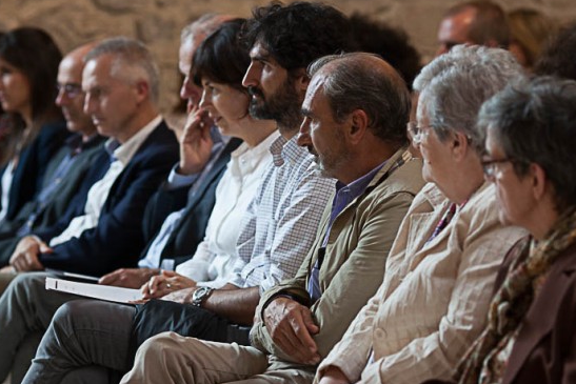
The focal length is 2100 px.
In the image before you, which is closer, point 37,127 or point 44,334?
point 44,334

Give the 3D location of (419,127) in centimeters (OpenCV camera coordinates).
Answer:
(28, -14, 444)

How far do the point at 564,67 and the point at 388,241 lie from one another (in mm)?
1000

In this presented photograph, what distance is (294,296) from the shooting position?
5.15 meters

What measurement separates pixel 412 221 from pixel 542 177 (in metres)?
0.99

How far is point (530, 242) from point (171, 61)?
7302 mm

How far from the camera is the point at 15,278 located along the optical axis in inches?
267

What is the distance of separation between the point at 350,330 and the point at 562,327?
119 cm

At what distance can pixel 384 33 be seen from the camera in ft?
25.1

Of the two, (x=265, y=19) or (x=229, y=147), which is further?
(x=229, y=147)

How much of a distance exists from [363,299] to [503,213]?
1089mm

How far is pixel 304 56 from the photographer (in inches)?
230

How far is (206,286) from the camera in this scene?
19.9 feet

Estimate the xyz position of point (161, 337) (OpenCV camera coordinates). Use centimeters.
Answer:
(-30, 35, 499)

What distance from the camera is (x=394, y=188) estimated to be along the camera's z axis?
4.96m

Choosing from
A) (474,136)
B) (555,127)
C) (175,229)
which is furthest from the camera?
(175,229)

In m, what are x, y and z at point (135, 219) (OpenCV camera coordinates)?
(-0.55, 0.10, 7.61)

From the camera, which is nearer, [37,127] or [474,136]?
[474,136]

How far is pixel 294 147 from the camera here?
19.0 feet

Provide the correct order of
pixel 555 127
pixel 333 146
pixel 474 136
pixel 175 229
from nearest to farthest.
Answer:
pixel 555 127 → pixel 474 136 → pixel 333 146 → pixel 175 229

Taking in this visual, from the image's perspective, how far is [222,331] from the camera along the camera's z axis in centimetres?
550

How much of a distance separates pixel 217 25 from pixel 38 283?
1748mm

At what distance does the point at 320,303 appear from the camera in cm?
495
